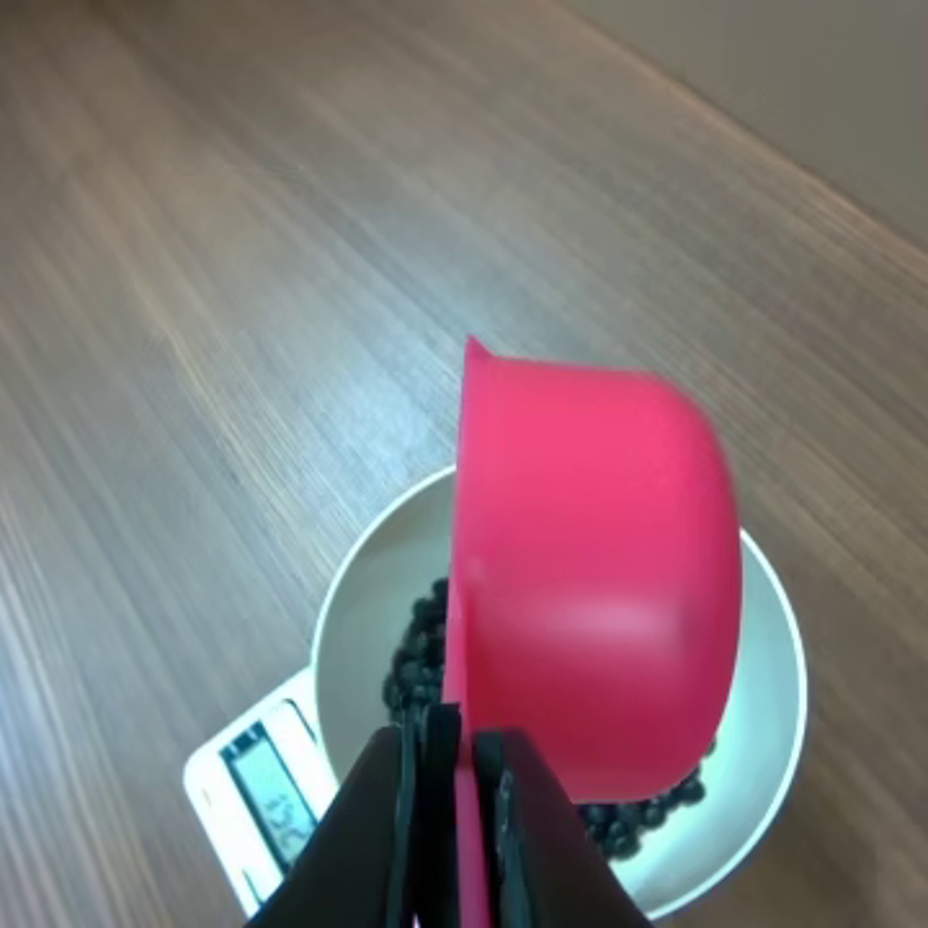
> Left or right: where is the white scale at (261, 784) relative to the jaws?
left
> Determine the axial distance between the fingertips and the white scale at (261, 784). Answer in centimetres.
approx. 20.0 centimetres
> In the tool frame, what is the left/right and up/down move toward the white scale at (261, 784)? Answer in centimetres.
left 8.6 centimetres, then down 20.8 centimetres
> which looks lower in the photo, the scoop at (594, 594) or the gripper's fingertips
the gripper's fingertips
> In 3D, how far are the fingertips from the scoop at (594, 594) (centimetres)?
approx. 4.4 centimetres
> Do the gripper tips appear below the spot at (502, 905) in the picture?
no
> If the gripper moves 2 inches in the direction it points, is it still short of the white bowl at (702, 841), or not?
yes
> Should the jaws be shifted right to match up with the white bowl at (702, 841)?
yes
